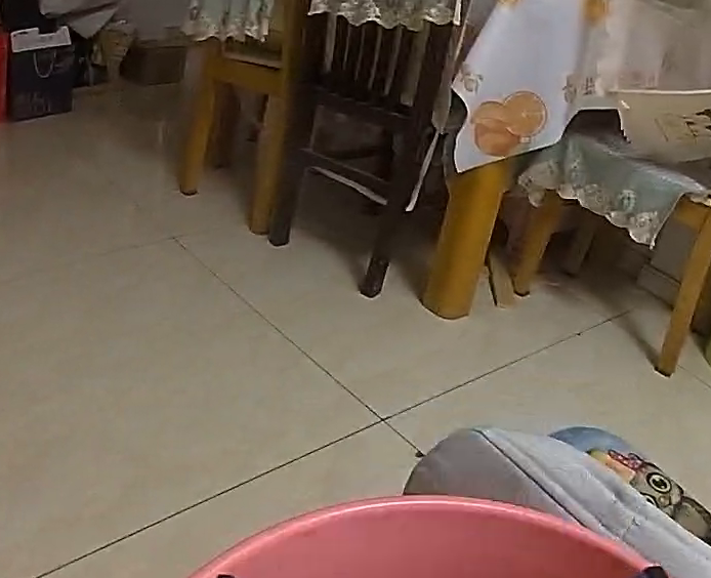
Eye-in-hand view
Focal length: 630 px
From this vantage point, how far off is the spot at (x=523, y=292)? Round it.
154 cm
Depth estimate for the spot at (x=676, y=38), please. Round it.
116 cm
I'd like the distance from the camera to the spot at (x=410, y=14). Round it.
106 cm
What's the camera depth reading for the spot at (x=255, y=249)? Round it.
154 cm
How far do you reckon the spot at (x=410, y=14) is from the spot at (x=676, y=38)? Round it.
59 cm
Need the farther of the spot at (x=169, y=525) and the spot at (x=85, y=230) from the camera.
the spot at (x=85, y=230)
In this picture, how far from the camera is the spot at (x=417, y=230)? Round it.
176 cm
